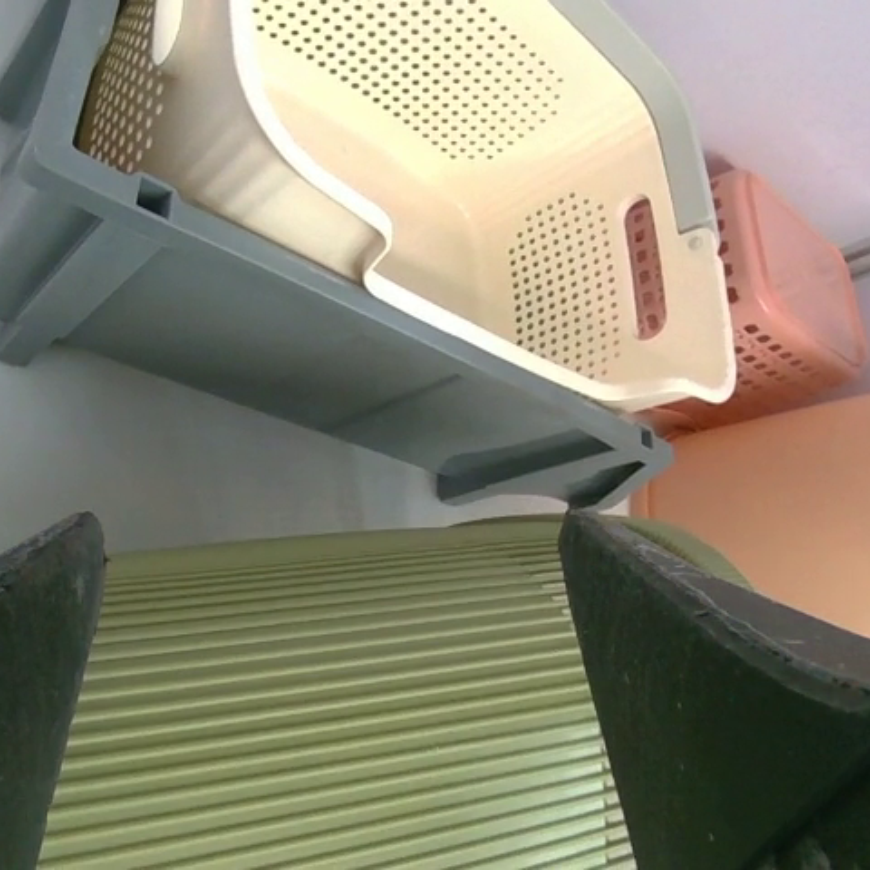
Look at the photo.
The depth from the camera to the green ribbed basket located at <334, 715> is 218 millimeters.
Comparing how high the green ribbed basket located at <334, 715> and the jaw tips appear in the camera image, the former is lower.
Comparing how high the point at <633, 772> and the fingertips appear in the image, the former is lower.
